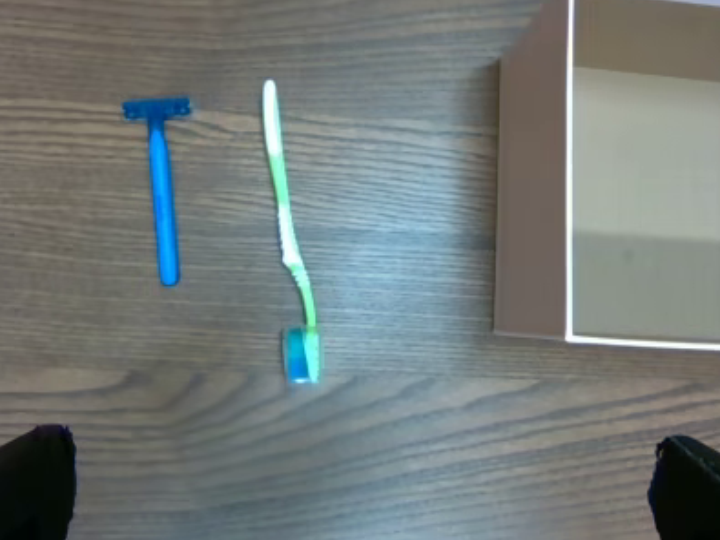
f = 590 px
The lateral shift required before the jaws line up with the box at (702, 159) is 23.4 cm right.
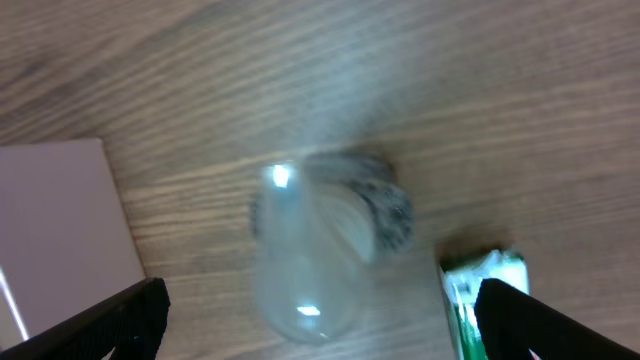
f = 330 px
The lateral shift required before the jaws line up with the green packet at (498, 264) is 12.6 cm right.
